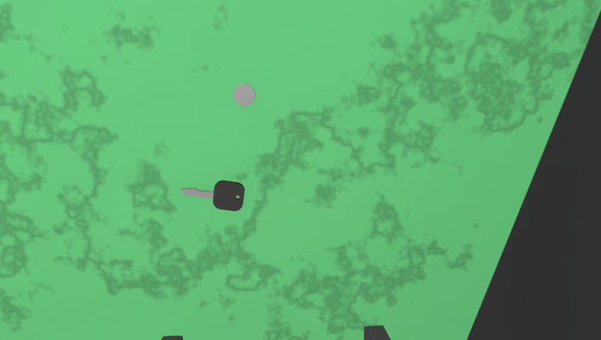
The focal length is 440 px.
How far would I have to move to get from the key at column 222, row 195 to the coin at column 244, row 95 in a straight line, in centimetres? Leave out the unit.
9.2

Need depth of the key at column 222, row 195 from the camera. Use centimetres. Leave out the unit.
39.8

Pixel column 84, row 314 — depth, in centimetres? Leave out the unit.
43.2

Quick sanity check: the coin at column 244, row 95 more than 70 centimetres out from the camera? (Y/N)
N.

